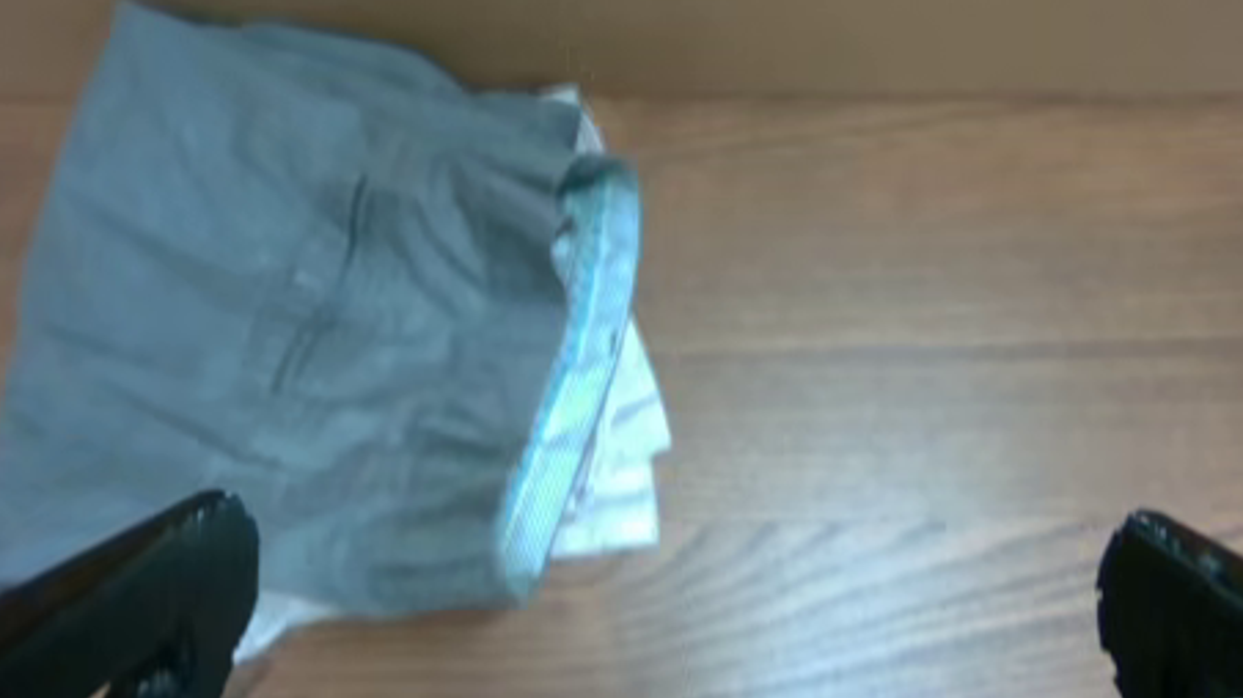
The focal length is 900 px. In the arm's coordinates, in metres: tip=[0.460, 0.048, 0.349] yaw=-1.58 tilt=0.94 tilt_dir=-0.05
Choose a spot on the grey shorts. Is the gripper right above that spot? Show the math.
Grey shorts: pixel (298, 336)
Going straight down, the gripper lands at: (637, 661)
Error right in the picture ≈ -0.151 m
Error up in the picture ≈ 0.125 m
Picture right, in the arm's axes = (cos(yaw), sin(yaw)) = (cos(-1.58), sin(-1.58)) = (-0.009, -1.000)
Picture up, in the arm's axes = (-sin(yaw), cos(yaw)) = (1.000, -0.009)
Move = error right · picture right + error up · picture up = -0.151 · (-0.009, -1.000) + 0.125 · (1.000, -0.009) = (0.126, 0.150) m
Target = tip + move = (0.460, 0.048) + (0.126, 0.150) = (0.586, 0.198) m
Length of the move = √(0.126² + 0.150²) = 0.196 m
Lined up (within 0.02 m)? 0.196 ≥ 0.02, so no
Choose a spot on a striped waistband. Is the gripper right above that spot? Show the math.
Striped waistband: pixel (587, 336)
Going straight down, the gripper lands at: (637, 661)
Error right in the picture ≈ -0.027 m
Error up in the picture ≈ 0.132 m
Picture right, in the arm's axes = (cos(yaw), sin(yaw)) = (cos(-1.58), sin(-1.58)) = (-0.009, -1.000)
Picture up, in the arm's axes = (-sin(yaw), cos(yaw)) = (1.000, -0.009)
Move = error right · picture right + error up · picture up = -0.027 · (-0.009, -1.000) + 0.132 · (1.000, -0.009) = (0.132, 0.026) m
Target = tip + move = (0.460, 0.048) + (0.132, 0.026) = (0.592, 0.074) m
Length of the move = √(0.132² + 0.026²) = 0.135 m
Lined up (within 0.02 m)? 0.135 ≥ 0.02, so no
